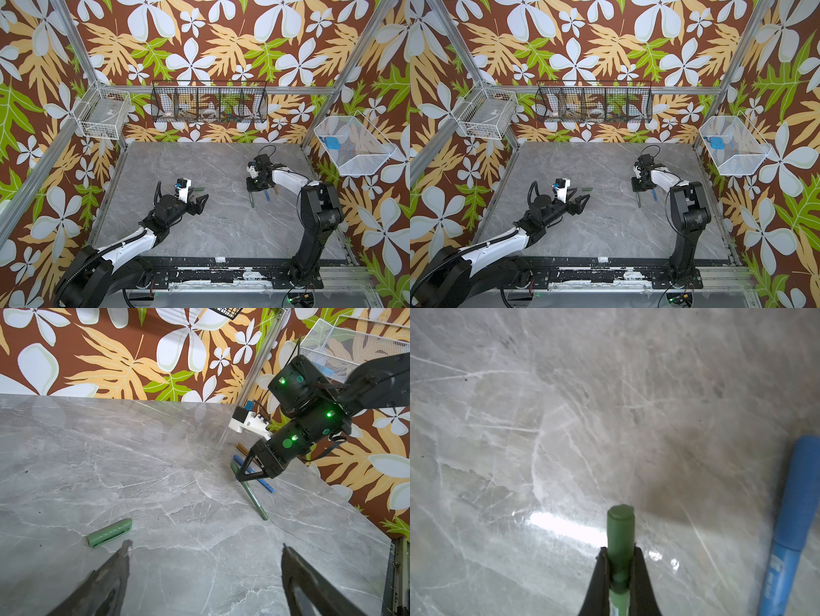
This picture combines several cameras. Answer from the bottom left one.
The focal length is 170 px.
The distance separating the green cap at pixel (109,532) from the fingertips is 0.201 m.
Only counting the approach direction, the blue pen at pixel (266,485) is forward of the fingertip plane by 0.314 m.
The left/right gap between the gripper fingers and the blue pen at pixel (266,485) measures 0.166 m right.
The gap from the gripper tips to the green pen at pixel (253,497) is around 0.307 m.
